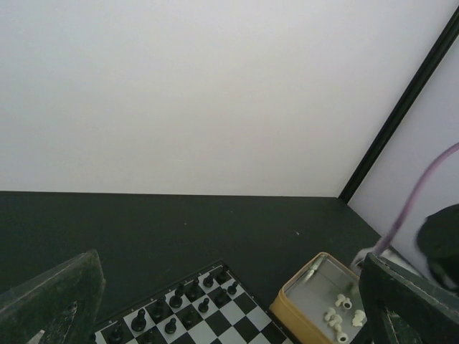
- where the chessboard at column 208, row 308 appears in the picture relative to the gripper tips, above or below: Below
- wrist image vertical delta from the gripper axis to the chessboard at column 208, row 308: Down by 11.9 inches
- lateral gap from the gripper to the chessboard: Left by 1.5 inches
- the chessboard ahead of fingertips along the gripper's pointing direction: 8.9 inches
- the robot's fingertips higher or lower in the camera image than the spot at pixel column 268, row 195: Lower
